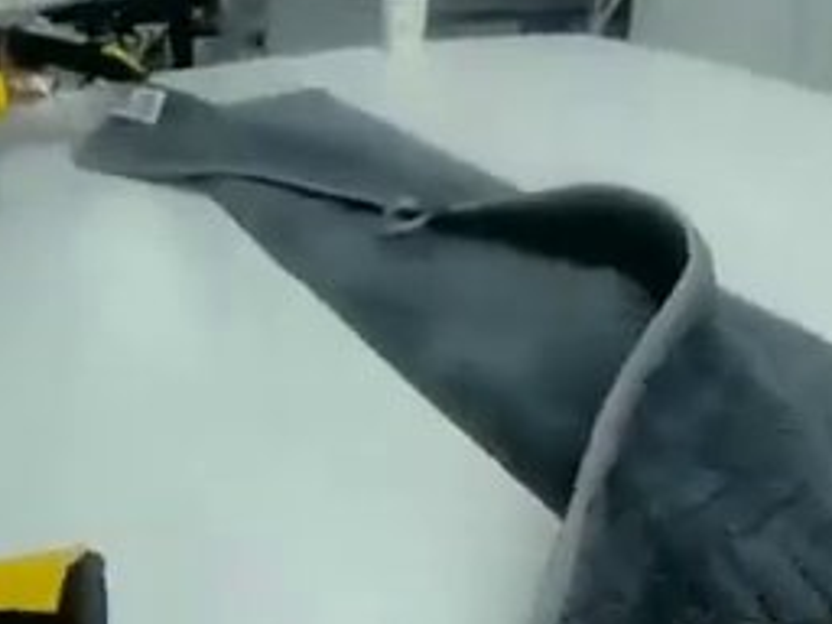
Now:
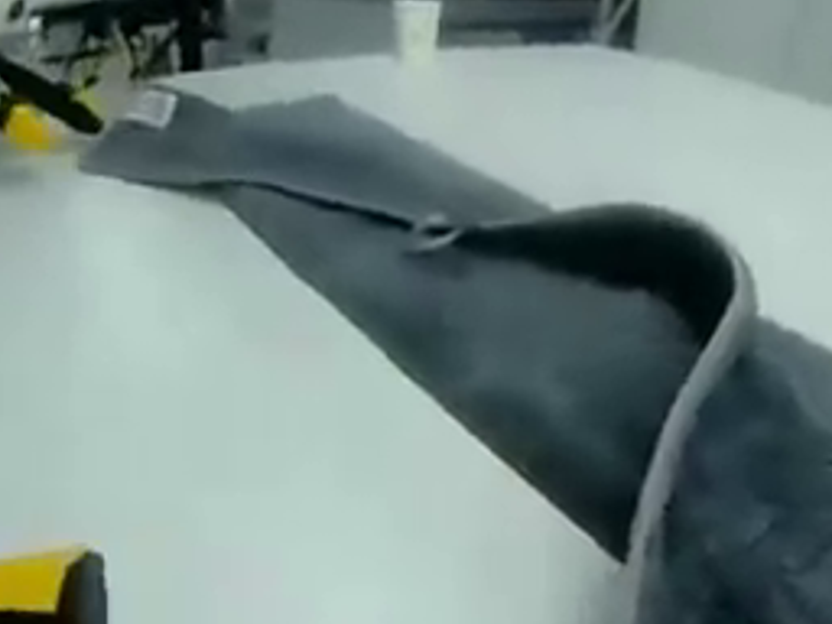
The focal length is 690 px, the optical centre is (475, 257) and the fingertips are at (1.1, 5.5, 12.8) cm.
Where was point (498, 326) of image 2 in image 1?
[466, 307]
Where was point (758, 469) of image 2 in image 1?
[708, 437]
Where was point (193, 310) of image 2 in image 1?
[178, 296]
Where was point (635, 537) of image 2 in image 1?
[575, 498]
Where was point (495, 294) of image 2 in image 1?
[464, 275]
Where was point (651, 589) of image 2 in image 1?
[590, 549]
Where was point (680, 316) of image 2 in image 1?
[647, 294]
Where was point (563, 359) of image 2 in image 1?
[529, 337]
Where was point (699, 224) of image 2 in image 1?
[660, 201]
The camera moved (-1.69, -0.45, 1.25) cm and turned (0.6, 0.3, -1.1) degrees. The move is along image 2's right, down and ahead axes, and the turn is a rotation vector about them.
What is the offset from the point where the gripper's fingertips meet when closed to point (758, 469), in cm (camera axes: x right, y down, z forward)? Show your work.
Match in image 1: (708, 437)
Lens distortion: too large to triangulate
Estimated depth ≈ 20.2 cm
Right of the camera ≈ 9.1 cm
Down from the camera ≈ 6.9 cm
Offset = (right, down, depth) - fingertips = (9.1, 6.9, 20.2) - (1.1, 5.5, 12.8) = (8.0, 1.4, 7.4) cm
Would closing now pinch that exact spot? no
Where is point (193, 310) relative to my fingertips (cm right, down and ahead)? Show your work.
Match in image 1: (178, 296)
Lens distortion: too large to triangulate
Estimated depth ≈ 30.2 cm
Right of the camera ≈ -13.2 cm
Down from the camera ≈ 2.5 cm
Offset = (right, down, depth) - fingertips = (-13.2, 2.5, 30.2) - (1.1, 5.5, 12.8) = (-14.3, -3.0, 17.4) cm
Would closing now pinch that exact spot? no
